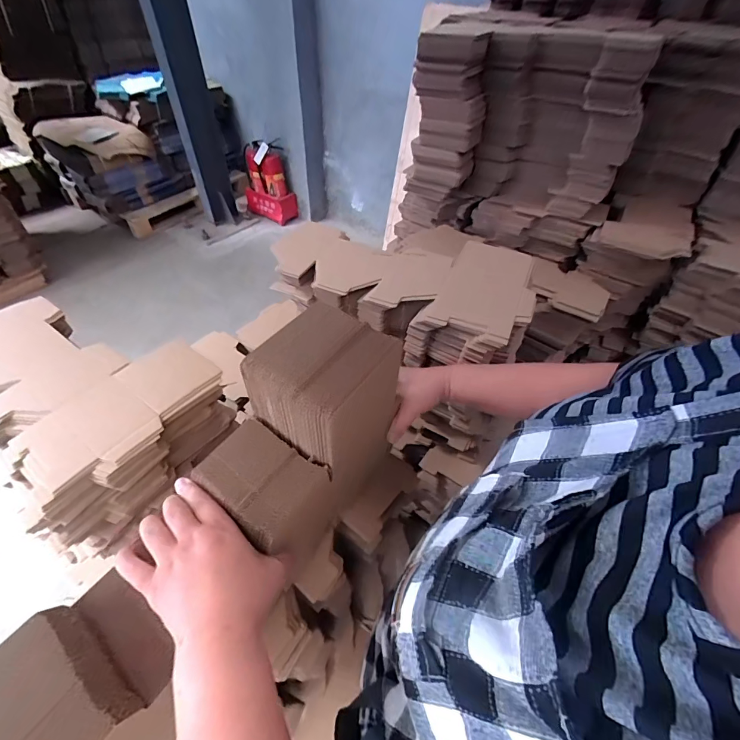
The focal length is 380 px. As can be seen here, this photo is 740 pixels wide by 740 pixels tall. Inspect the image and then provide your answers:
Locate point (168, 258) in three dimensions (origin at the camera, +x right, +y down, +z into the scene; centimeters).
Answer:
(-104.6, -58.1, 199.6)

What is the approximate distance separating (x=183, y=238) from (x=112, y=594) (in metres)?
2.178

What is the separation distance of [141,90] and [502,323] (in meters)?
2.063

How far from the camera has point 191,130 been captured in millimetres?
1767

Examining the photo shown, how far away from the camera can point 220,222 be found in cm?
212.9

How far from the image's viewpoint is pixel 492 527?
24.2 cm

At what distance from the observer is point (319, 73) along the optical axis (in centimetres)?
138.0

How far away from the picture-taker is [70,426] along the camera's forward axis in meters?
0.503

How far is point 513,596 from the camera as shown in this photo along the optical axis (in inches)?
7.53

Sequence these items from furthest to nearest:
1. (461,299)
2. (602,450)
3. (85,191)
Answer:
(85,191) > (461,299) > (602,450)

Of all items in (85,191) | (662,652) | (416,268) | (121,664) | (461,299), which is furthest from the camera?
(85,191)

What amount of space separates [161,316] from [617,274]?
80.54 inches

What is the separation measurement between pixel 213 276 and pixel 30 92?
1.093 metres

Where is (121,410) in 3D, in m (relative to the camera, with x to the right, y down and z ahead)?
(-0.341, 0.055, 0.526)

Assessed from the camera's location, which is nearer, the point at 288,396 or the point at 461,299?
the point at 288,396

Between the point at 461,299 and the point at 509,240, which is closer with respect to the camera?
the point at 461,299

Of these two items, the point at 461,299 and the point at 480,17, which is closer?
the point at 461,299

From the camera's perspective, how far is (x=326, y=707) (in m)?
0.618

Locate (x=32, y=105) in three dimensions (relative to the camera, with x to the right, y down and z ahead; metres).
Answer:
(-1.605, -1.259, 1.824)

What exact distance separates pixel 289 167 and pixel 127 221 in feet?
3.074

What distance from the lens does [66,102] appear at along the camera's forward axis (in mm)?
1862

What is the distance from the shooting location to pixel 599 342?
33.50 inches

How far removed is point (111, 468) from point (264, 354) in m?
0.287
